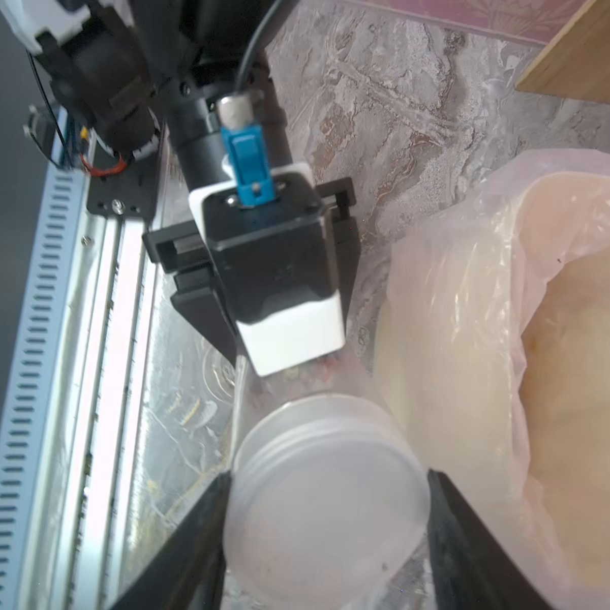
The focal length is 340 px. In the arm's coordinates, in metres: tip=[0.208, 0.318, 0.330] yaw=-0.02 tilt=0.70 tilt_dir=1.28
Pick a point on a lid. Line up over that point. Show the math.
Lid: at (323, 464)
Where the gripper would land: (327, 494)
Error right in the image ≈ -0.005 m
Error up in the image ≈ 0.011 m
Image right, in the arm's axes = (cos(yaw), sin(yaw)) = (cos(-0.02), sin(-0.02)) = (1.000, -0.020)
Image up, in the arm's axes = (-sin(yaw), cos(yaw)) = (0.020, 1.000)
Move = error right × image right + error up × image up = -0.005 × (1.000, -0.020) + 0.011 × (0.020, 1.000) = (-0.005, 0.011) m
New position = tip + move = (0.208, 0.318) + (-0.005, 0.011) = (0.203, 0.329) m
Distance to move = √((-0.005)² + 0.011²) = 0.012 m
Lined up already (within 0.02 m)? 0.012 < 0.02, so yes
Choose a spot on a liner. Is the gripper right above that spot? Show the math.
Liner: at (460, 295)
Where the gripper would land: (327, 494)
Error right in the image ≈ 0.093 m
Error up in the image ≈ 0.073 m
Image right, in the arm's axes = (cos(yaw), sin(yaw)) = (cos(-0.02), sin(-0.02)) = (1.000, -0.020)
Image up, in the arm's axes = (-sin(yaw), cos(yaw)) = (0.020, 1.000)
Move = error right × image right + error up × image up = 0.093 × (1.000, -0.020) + 0.073 × (0.020, 1.000) = (0.094, 0.071) m
New position = tip + move = (0.208, 0.318) + (0.094, 0.071) = (0.302, 0.389) m
Distance to move = √(0.094² + 0.071²) = 0.118 m
Lined up (within 0.02 m)? 0.118 ≥ 0.02, so no
